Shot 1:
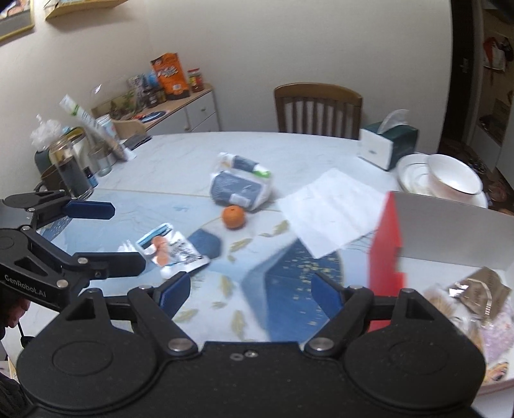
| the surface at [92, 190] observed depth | 55 cm |
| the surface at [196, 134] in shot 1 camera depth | 71 cm |
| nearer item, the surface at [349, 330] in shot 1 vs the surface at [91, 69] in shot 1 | the surface at [349, 330] in shot 1 |
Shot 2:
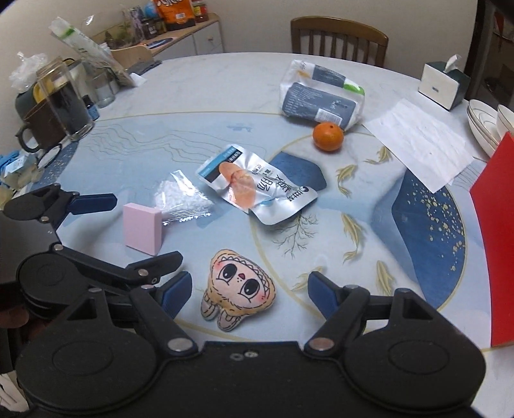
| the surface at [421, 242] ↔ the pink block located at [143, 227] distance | 27 cm |
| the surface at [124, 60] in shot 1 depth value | 91 cm |
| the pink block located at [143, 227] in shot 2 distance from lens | 21 cm |
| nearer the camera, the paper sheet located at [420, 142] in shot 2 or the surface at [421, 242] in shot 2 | the surface at [421, 242] in shot 2 |
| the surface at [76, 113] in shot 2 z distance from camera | 34 cm |
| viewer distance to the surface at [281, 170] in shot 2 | 26 cm |
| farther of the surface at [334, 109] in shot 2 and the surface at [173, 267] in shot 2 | the surface at [334, 109] in shot 2 |
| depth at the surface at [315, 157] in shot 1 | 52 cm |
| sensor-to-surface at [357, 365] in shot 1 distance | 4 cm |
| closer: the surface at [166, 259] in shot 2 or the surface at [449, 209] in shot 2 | the surface at [166, 259] in shot 2 |
